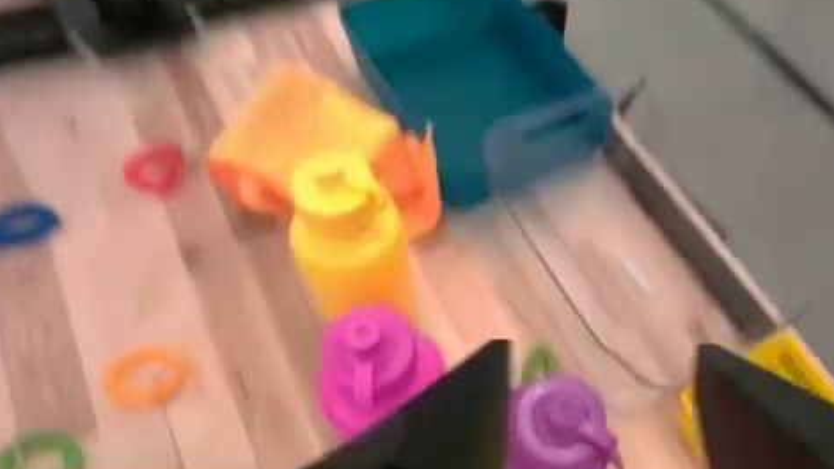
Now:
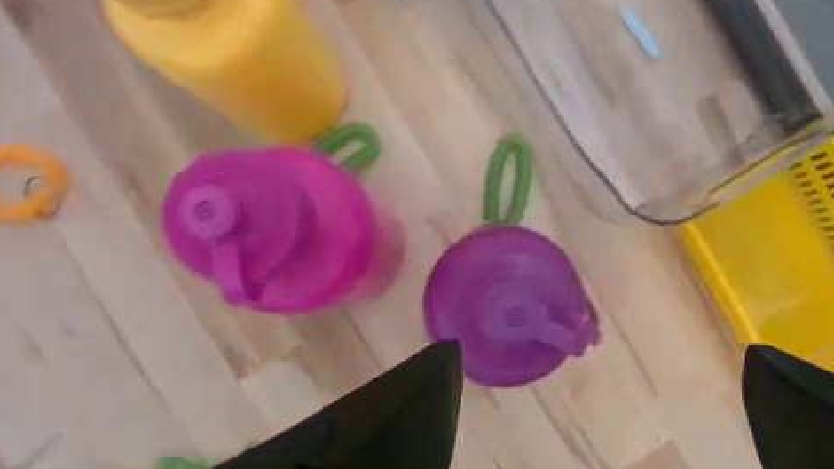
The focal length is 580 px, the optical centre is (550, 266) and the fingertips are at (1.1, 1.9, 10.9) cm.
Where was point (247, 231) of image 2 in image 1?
[381, 352]
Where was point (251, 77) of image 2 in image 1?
[367, 284]
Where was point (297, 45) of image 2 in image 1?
[398, 268]
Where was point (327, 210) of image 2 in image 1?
[423, 355]
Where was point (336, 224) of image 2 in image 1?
[427, 368]
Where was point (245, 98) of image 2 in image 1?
[359, 300]
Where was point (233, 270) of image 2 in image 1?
[368, 379]
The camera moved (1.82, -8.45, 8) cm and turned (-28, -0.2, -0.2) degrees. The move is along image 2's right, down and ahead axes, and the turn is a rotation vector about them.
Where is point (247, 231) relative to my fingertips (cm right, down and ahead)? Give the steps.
Same point in image 1: (381, 352)
Lens distortion: small
With the camera's turn undone = (381, 352) rotated by (28, 0.2, 0.2) degrees = (375, 59)
Parallax in y = 59 − 231 = -172 px
Pixels from centre = 59 − 266 = -207 px
Depth = (focal length × move down − pixels from centre × move ahead) ÷ parallax = (580 × (-8.45) − (-207) × 8) ÷ (-172) = (-4901 − (-1656)) ÷ (-172) = -3245 ÷ (-172) = 18.9 cm
Right of the camera = (x − centre x) × depth ÷ focal length = (247 − 550) × 18.9 ÷ 580 = -9.9 cm
Down from the camera = (y − centre y) × depth ÷ focal length = (231 − 266) × 18.9 ÷ 580 = -1.1 cm
Offset = (right, down, depth) − fingertips = (-9.9, -1.1, 18.9) − (1.1, 1.9, 10.9) = (-11.0, -3.0, 8.0) cm
Would the fingertips close on that exact spot? no
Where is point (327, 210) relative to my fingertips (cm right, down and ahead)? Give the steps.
Same point in image 1: (423, 355)
Lens distortion: small
With the camera's turn undone = (423, 355) rotated by (28, 0.2, 0.2) degrees = (419, 63)
Parallax in y = 63 − 210 = -147 px
Pixels from centre = 63 − 266 = -203 px
Depth = (focal length × move down − pixels from centre × move ahead) ÷ parallax = (580 × (-8.45) − (-203) × 8) ÷ (-147) = (-4901 − (-1624)) ÷ (-147) = -3277 ÷ (-147) = 22.3 cm
Right of the camera = (x − centre x) × depth ÷ focal length = (327 − 550) × 22.3 ÷ 580 = -8.6 cm
Down from the camera = (y − centre y) × depth ÷ focal length = (210 − 266) × 22.3 ÷ 580 = -2.2 cm
Offset = (right, down, depth) − fingertips = (-8.6, -2.2, 22.3) − (1.1, 1.9, 10.9) = (-9.7, -4.1, 11.4) cm
Would the fingertips close on that exact spot? no
